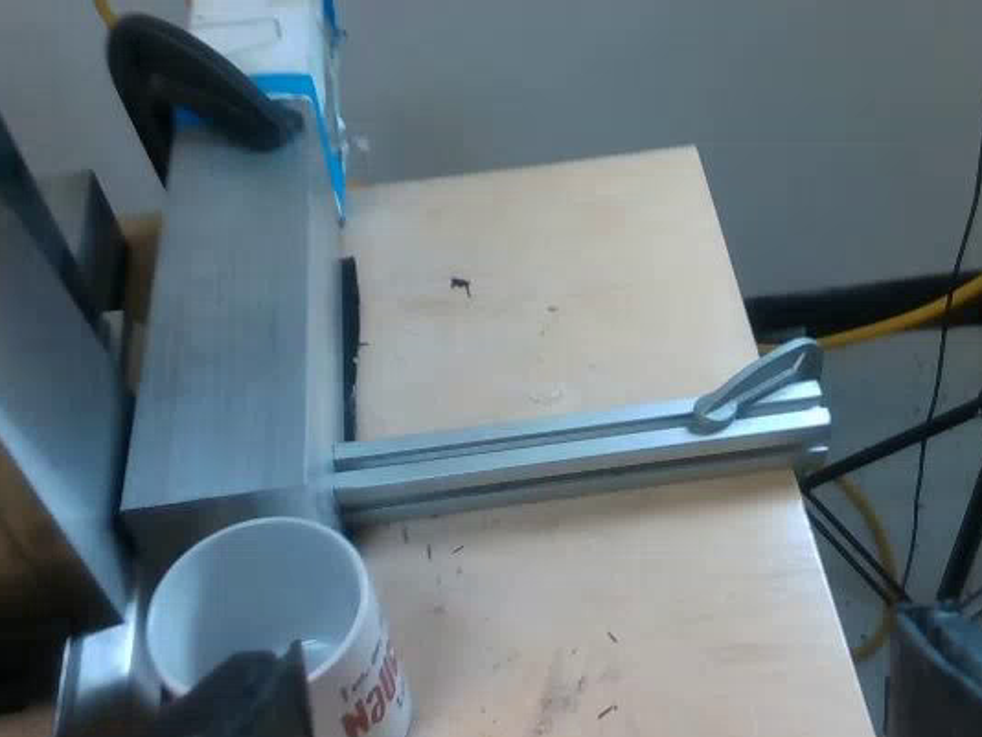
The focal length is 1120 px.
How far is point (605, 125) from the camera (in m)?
1.27
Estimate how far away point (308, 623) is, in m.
0.46
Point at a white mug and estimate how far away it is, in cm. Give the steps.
Location: (271, 583)
Edges: (180, 559), (409, 723)
Size in pixels = sqrt((409 - 180)^2 + (723 - 559)^2) = 282 px
Actual size ≈ 11.5 cm
Distance from the camera = focal length * actual size / size in pixels = 1120 * 11.5 / 282 = 45.7 cm
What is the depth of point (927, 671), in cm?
10.2
